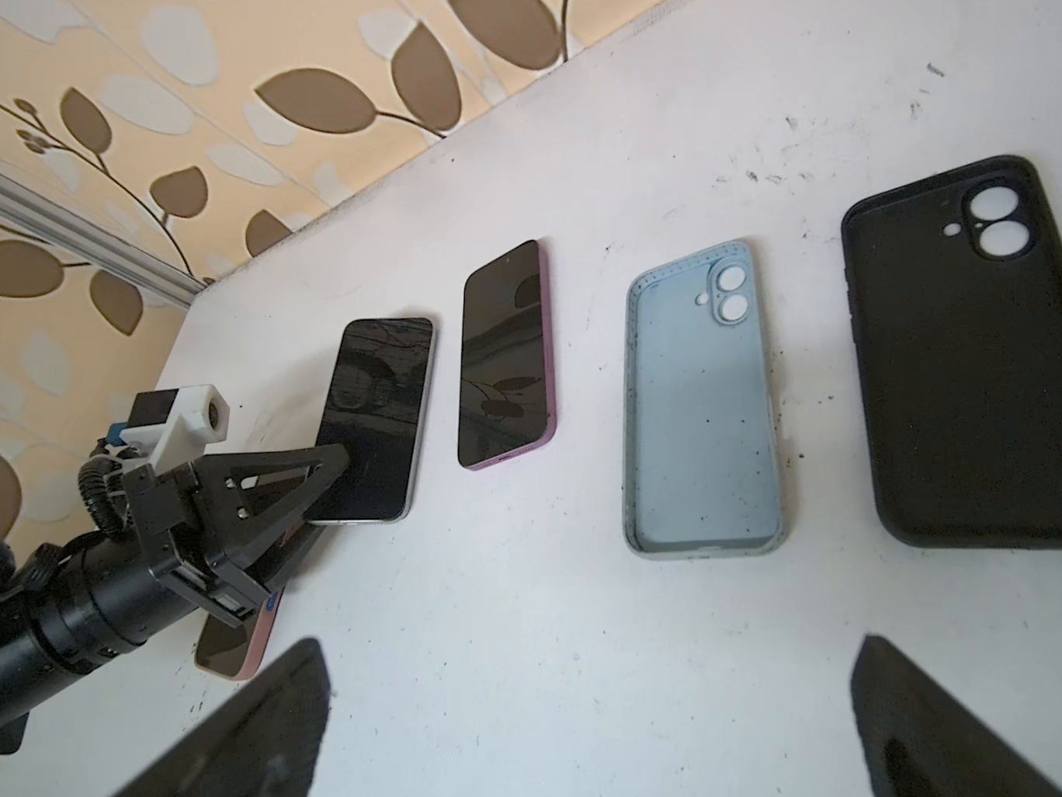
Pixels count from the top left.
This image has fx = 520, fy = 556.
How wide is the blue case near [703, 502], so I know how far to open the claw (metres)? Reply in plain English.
The blue case near [703, 502] has a width of 0.074 m.

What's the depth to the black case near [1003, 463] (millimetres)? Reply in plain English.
The camera sees the black case near [1003, 463] at a depth of 185 mm.

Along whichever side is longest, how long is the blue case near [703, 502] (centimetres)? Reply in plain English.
Along its longest axis, the blue case near [703, 502] measures 15.2 cm.

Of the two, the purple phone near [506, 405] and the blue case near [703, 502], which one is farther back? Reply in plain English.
Out of the purple phone near [506, 405] and the blue case near [703, 502], the one further from the camera is the purple phone.

